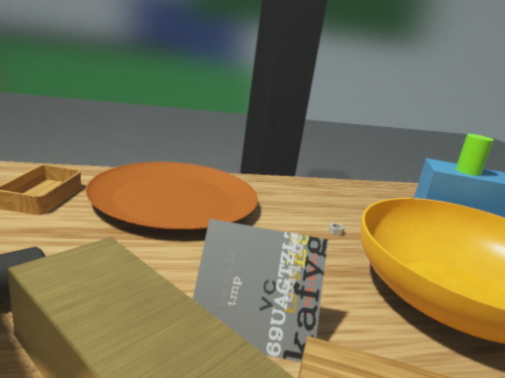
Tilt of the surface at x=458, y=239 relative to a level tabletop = 43 degrees
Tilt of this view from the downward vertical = 69 degrees
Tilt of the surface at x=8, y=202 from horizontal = 90 degrees
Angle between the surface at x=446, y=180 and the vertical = 0 degrees
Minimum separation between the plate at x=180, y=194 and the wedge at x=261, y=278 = 7 centimeters
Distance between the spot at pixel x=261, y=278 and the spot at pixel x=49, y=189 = 25 centimeters
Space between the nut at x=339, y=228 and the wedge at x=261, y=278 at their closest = 12 centimeters
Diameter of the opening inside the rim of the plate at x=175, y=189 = 16 centimeters
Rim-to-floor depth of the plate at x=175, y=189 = 1 centimeter
